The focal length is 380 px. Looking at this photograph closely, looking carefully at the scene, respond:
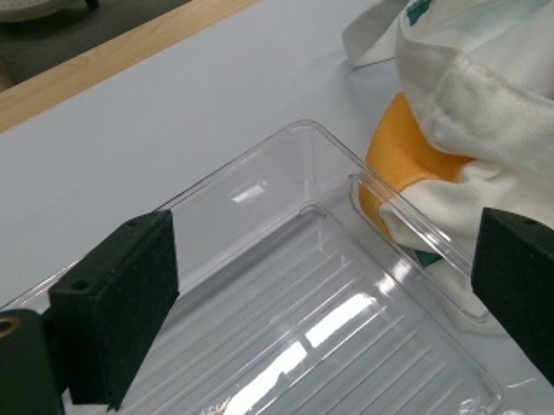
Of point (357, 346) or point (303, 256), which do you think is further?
point (303, 256)

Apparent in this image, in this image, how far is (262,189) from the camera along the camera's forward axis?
26.3cm

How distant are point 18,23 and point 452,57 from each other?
79.47 inches

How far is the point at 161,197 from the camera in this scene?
0.272 m

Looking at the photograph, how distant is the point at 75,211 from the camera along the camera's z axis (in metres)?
0.276

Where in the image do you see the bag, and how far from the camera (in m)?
(523,147), 0.145 m

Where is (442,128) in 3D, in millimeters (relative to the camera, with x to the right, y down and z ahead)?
(70, -33, 157)

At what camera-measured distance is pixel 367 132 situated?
0.279m

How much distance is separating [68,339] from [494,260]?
0.091 meters

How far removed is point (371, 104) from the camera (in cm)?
29.4

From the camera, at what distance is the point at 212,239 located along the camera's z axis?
0.810 ft

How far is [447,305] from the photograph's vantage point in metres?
0.202

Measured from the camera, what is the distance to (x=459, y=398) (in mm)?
180

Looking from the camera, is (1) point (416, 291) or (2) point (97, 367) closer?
(2) point (97, 367)

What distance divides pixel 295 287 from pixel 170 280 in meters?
0.136

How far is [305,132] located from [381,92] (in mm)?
72

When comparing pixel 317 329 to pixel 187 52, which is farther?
pixel 187 52

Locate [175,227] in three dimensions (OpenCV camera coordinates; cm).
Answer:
(-6.8, 1.4, 25.7)
